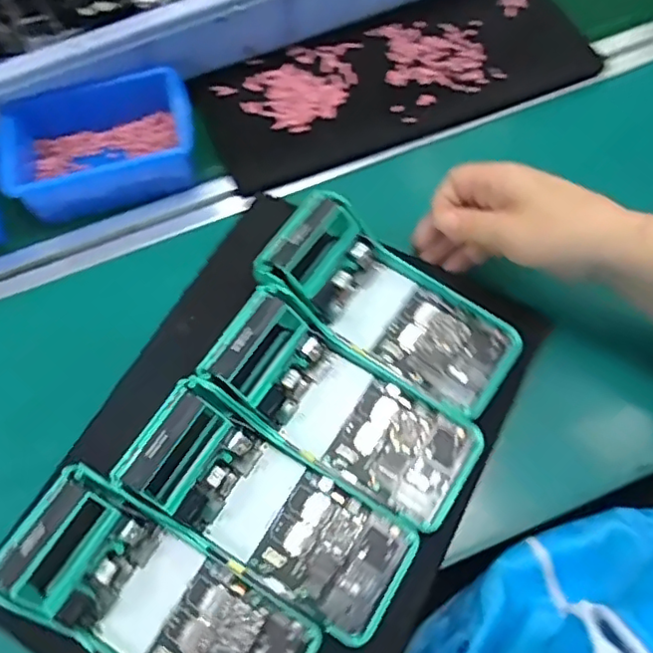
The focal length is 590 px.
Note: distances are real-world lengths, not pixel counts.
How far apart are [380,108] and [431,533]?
13.66 inches

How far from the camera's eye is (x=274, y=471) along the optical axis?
1.231ft

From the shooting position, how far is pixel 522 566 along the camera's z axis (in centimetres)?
37.0

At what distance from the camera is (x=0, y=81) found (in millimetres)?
456

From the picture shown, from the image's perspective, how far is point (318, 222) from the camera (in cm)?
38.6

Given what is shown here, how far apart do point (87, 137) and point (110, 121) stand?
0.025 metres

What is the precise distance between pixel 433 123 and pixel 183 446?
333 millimetres

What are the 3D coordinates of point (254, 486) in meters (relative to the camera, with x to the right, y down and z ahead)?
(-0.045, 0.100, 0.374)

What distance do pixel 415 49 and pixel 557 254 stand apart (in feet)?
0.892

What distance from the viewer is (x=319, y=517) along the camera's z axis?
36.2 centimetres

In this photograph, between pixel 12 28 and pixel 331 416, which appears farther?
pixel 12 28

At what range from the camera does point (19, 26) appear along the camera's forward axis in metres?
0.485

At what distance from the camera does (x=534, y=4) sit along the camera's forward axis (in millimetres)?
546

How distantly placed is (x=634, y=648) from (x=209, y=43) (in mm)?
520

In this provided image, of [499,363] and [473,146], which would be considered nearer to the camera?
[499,363]

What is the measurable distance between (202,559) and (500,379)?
21.8 cm

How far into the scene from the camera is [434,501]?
1.180 feet

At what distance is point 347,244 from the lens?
404 millimetres

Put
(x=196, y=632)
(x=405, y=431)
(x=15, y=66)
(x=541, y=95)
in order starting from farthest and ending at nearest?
(x=541, y=95) → (x=15, y=66) → (x=405, y=431) → (x=196, y=632)

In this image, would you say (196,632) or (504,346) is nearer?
(196,632)

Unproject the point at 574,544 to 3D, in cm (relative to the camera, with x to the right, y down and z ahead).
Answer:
(15.6, 13.7, 37.3)

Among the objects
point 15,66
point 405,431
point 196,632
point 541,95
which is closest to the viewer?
point 196,632

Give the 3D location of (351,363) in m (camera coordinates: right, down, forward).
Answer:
(0.017, 0.025, 0.403)
